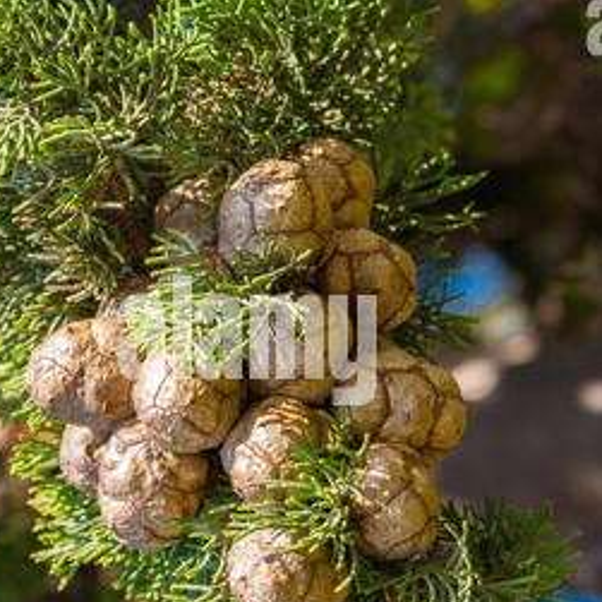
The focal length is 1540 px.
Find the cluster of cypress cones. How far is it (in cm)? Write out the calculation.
Position in the image: (267, 418)
Edges: (233, 591), (334, 140)
Size in pixels = sqrt((334 - 233)^2 + (591 - 140)^2) = 462 px
Actual size: about 12.0 cm
Distance from the camera = focal length * actual size / size in pixels = 1540 * 12.0 / 462 = 40.0 cm
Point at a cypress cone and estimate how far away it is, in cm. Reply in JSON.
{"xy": [281, 581], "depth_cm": 38.2}
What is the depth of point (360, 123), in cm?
44.1
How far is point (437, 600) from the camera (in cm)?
39.6
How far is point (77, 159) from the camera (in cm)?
40.9
